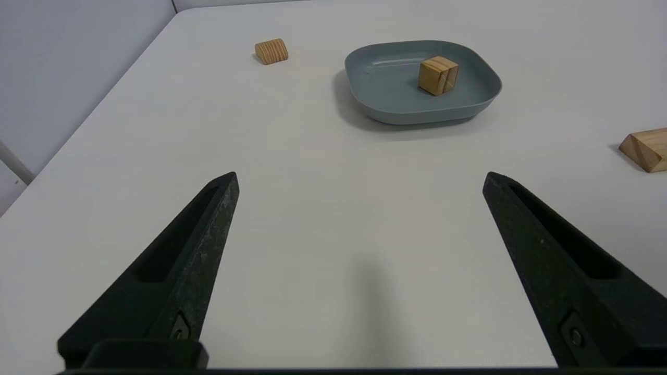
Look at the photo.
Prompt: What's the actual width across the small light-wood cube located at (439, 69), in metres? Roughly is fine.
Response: 0.04 metres

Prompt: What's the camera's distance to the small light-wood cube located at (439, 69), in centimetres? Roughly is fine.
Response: 31 centimetres

